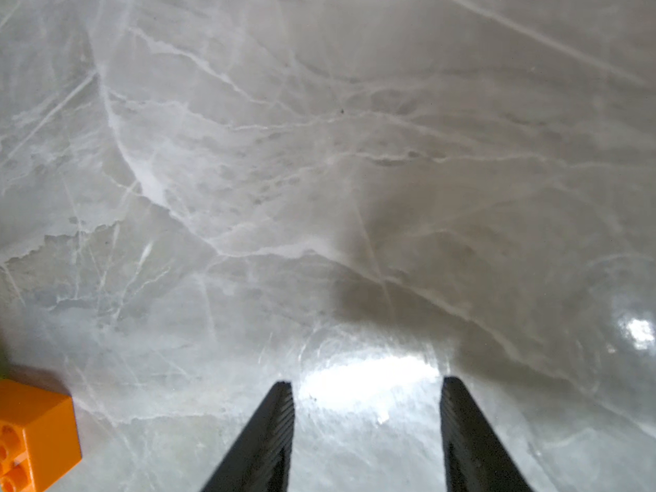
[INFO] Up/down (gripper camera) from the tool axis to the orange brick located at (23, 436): down
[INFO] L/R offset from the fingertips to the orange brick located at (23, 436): 13.9 centimetres to the left
